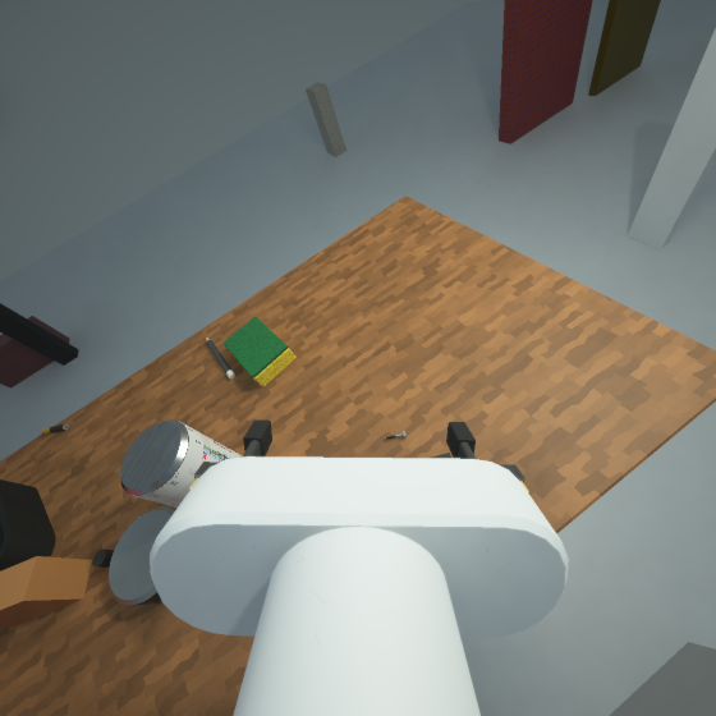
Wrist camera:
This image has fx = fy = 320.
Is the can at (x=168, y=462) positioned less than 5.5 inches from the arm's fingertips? No
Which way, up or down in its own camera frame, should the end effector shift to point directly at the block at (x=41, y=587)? Down
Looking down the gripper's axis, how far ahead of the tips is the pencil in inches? Around 12.3 inches
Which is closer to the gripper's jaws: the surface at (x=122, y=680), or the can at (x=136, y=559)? The can at (x=136, y=559)
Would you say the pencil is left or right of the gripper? Left
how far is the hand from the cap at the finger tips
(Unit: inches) Around 14.7 inches
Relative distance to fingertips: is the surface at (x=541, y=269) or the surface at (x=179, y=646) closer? The surface at (x=179, y=646)
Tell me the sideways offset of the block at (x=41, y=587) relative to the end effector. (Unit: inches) Left 12.4 inches
